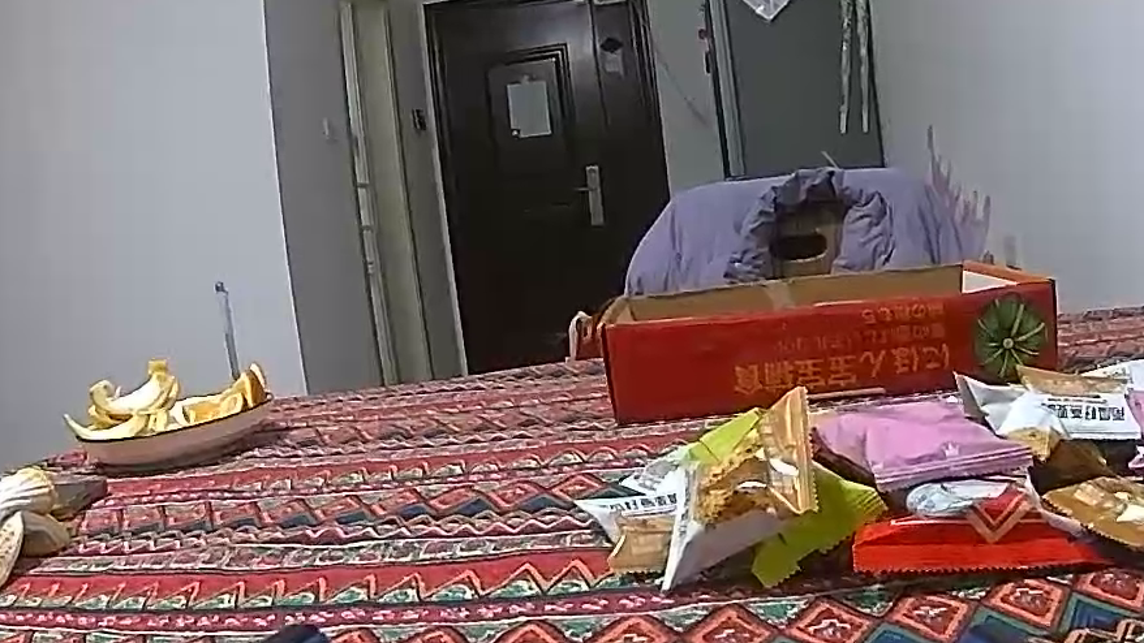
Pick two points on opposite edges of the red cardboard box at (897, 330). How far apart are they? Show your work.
True span ≈ 32.6 cm
Opposite edges: (606, 362), (1056, 313)
Apparent span = √((1056 − 606)² + (362 − 313)²) = 453 px
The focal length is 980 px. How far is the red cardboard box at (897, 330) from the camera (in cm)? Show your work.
Distance from the camera = focal length × true span ÷ apparent span = 980 × 32.6 ÷ 453 = 70.5 cm
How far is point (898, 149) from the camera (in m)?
3.103
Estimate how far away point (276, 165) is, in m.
2.908
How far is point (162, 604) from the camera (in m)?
0.414
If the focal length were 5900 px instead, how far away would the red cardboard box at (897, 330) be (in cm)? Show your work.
Distance from the camera = focal length × true span ÷ apparent span = 5900 × 32.6 ÷ 453 = 424.6 cm
